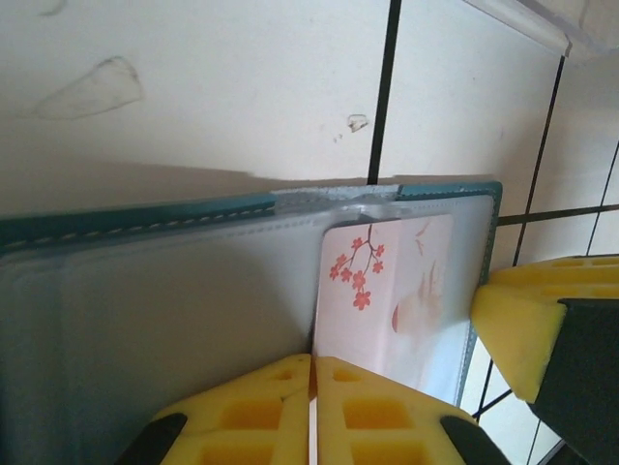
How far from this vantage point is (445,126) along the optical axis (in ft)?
0.378

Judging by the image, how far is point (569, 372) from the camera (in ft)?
0.354

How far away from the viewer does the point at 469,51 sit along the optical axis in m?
0.113

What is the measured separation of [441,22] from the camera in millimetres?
103

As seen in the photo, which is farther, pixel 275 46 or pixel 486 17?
pixel 486 17

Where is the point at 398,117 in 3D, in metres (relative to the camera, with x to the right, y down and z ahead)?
(0.024, -0.031, 0.102)

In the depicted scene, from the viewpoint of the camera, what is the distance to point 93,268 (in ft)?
0.212

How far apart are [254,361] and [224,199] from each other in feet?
0.131

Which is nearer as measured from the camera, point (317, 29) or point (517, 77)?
point (317, 29)

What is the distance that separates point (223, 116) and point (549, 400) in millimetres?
121

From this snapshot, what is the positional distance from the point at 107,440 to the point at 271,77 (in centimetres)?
7.8

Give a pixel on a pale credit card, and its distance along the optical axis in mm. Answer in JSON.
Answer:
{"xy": [387, 286], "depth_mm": 113}

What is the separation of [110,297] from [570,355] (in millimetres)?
118

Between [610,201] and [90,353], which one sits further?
[610,201]

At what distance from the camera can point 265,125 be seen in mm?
79

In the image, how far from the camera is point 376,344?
0.116 m

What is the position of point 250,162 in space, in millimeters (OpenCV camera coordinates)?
(-12, -15, 79)

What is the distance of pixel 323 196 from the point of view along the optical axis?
9.3 cm
